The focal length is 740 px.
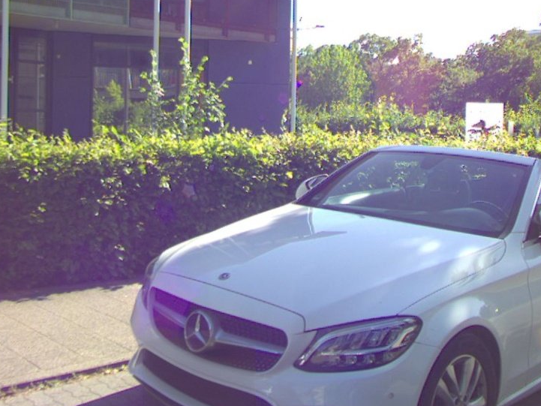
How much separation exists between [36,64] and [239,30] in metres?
4.66

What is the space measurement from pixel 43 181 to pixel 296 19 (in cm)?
1152

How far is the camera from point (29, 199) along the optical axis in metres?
6.14

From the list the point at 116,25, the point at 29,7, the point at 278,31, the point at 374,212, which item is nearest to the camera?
the point at 374,212

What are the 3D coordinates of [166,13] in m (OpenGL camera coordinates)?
(-2.17, 3.79, -15.16)

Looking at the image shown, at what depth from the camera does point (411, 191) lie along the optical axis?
5788 millimetres

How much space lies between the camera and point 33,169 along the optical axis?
20.4 feet

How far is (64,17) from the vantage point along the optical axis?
45.8 feet

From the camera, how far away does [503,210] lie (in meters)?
4.09

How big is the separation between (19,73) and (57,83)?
177cm

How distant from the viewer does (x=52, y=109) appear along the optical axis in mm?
15881

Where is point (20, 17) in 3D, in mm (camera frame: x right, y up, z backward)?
(-4904, 3472, -14089)

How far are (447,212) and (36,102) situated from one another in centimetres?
1302

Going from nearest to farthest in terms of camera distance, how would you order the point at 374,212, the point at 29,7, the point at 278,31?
the point at 374,212, the point at 29,7, the point at 278,31

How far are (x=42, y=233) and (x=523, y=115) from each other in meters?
20.0

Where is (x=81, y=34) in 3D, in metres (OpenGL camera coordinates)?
(-4.17, 3.56, -15.97)

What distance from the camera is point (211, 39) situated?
16.9m

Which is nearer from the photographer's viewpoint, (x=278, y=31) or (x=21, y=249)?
(x=21, y=249)

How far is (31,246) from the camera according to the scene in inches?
240

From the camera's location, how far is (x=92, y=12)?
1396cm

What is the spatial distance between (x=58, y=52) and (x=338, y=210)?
12.9m

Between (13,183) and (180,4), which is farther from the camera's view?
(180,4)
